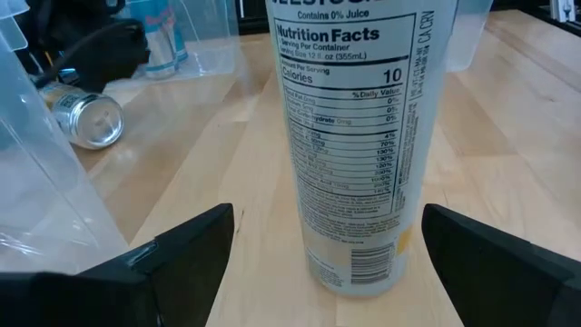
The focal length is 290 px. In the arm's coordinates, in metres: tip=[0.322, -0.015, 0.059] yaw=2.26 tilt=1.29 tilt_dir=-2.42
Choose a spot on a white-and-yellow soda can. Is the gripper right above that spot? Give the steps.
White-and-yellow soda can: pixel (353, 155)
Spot straight below the gripper: (327, 314)
Offset right in the image ≈ 0.013 m
Offset up in the image ≈ 0.005 m
Image right, in the arm's axes = (cos(yaw), sin(yaw)) = (cos(2.26), sin(2.26)) = (-0.636, 0.772)
Image up, in the arm's axes = (-sin(yaw), cos(yaw)) = (-0.772, -0.636)
Move = offset right × image right + offset up × image up = 0.013 × (-0.636, 0.772) + 0.005 × (-0.772, -0.636) = (-0.012, 0.007) m
Goal = tip + move = (0.322, -0.015) + (-0.012, 0.007) = (0.310, -0.008) m
Length of the move = √((-0.012)² + 0.007²) = 0.014 m
Lined up (within 0.02 m)? 0.014 < 0.02, so yes
